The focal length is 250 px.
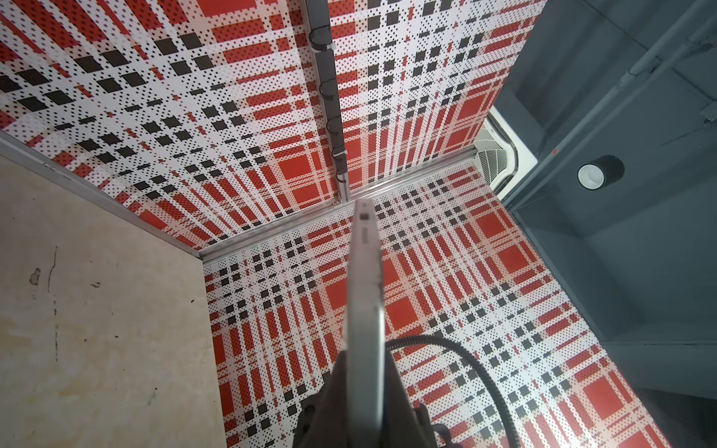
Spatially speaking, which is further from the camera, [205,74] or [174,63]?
[205,74]

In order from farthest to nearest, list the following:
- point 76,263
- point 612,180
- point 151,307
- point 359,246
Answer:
point 612,180
point 151,307
point 76,263
point 359,246

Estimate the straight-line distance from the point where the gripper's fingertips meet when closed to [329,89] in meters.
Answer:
0.446

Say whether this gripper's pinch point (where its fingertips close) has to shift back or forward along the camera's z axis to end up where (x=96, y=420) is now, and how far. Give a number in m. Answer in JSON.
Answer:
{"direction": "forward", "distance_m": 0.229}

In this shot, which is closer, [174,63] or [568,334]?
[174,63]

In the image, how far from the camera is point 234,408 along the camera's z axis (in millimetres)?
623

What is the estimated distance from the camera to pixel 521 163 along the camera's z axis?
2.243 meters

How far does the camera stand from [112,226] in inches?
17.80

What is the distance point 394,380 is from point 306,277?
708 millimetres

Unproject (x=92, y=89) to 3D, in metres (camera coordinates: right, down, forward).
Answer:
(-0.398, -0.180, 0.368)

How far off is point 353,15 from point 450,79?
0.971 ft

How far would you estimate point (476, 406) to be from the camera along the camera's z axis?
0.616m

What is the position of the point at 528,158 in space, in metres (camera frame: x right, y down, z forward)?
(1.421, -0.509, 2.173)

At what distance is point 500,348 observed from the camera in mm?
664

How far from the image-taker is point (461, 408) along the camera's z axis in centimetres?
61.5

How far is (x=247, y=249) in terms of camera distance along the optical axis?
2.593ft

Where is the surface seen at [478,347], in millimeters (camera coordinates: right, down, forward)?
(303, 311, 667)

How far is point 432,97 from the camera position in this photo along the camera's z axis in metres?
0.618

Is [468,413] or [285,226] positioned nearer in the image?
[468,413]

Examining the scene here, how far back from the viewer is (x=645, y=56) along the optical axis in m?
1.431

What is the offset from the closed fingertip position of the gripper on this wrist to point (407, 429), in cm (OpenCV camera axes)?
(1.1, -0.5, -3.4)

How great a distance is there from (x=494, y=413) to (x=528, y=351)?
0.170 metres

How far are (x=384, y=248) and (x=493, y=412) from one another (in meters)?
0.467

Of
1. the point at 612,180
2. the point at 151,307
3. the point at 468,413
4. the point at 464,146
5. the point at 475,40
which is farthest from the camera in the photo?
the point at 612,180

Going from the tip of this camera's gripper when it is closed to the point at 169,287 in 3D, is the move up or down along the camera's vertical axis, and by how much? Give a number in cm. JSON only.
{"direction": "down", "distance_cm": 8.1}

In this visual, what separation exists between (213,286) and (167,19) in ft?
2.045

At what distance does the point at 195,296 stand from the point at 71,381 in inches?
12.20
